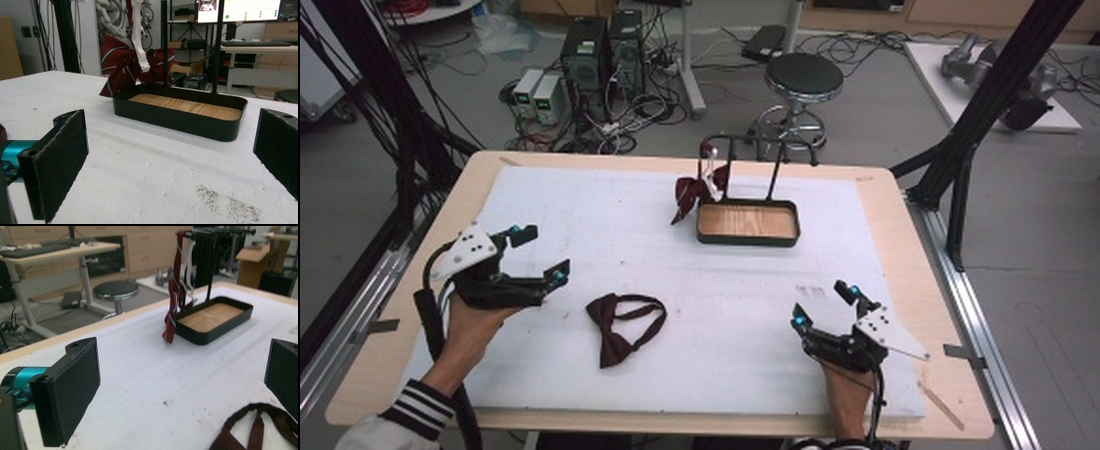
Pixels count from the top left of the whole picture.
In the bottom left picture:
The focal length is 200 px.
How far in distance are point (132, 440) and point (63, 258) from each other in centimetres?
136.0

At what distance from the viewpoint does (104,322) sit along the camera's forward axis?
0.522 metres

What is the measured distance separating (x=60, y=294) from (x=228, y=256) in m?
2.870

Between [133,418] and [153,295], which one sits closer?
[133,418]

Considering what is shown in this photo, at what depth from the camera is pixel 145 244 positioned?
2.893 meters

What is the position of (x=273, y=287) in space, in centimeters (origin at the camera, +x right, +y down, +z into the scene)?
(125.3, -51.2, 194.8)

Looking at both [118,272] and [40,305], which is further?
[118,272]

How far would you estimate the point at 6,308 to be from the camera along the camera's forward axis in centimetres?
220.1

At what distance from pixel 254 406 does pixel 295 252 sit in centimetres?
458.0

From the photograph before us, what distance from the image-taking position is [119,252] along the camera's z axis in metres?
2.738

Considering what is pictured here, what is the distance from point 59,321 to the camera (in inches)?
75.19

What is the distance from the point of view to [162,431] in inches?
9.28

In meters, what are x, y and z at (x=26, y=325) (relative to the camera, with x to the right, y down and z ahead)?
(-1.007, -0.104, 1.728)

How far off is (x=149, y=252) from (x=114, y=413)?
10.002 ft

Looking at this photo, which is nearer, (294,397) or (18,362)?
(294,397)

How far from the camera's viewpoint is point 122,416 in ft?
0.841

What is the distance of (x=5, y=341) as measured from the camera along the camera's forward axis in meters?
1.464
